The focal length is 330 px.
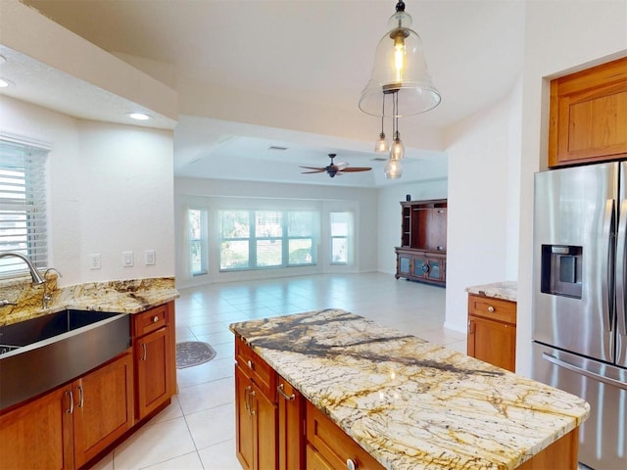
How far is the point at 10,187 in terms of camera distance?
228 centimetres

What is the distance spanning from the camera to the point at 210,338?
427 cm

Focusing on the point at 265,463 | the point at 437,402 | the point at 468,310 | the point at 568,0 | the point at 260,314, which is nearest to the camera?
the point at 437,402

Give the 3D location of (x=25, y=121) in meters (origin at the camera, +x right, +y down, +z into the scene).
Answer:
(-1.97, -0.78, 2.28)

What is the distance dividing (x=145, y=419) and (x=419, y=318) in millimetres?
3968

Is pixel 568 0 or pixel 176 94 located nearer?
pixel 568 0

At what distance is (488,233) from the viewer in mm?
4055

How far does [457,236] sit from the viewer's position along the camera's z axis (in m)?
4.46

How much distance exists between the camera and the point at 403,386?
1.18 meters

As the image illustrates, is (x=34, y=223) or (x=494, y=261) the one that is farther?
(x=494, y=261)

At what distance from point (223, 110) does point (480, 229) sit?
3.29 metres

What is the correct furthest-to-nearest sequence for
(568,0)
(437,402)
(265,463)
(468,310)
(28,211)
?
(468,310) > (28,211) > (568,0) > (265,463) > (437,402)

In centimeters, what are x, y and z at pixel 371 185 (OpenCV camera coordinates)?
(163, -139, 930)

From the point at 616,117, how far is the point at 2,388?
3386 millimetres

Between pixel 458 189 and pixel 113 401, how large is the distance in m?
4.29

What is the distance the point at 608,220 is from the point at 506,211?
2.14m

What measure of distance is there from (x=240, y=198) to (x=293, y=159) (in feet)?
6.38

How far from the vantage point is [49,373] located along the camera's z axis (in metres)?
1.72

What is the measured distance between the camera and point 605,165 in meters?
1.81

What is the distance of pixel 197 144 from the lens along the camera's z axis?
13.9 ft

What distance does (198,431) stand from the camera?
2.40 m

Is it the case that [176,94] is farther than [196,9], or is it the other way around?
[176,94]

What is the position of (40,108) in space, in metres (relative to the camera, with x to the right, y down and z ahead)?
(-1.94, -0.90, 2.36)
